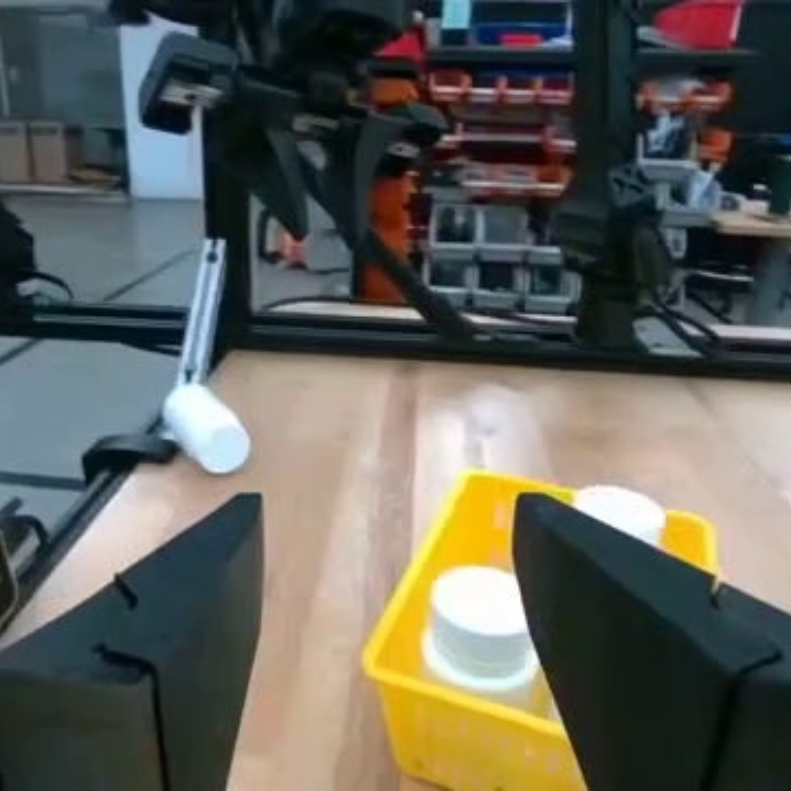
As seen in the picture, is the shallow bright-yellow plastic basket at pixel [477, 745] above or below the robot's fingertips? below
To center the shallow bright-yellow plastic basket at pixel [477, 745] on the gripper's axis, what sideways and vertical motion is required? 41 millimeters right and 129 millimeters down
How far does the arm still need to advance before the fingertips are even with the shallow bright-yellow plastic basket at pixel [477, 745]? 78 millimeters
